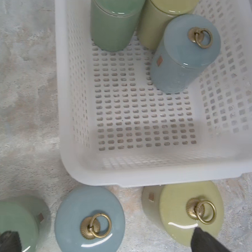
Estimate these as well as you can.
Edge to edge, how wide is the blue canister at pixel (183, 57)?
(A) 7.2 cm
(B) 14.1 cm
(A)
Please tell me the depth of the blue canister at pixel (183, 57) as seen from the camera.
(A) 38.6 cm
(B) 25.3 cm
(B)
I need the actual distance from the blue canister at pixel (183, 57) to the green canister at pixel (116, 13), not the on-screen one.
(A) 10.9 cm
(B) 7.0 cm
(A)
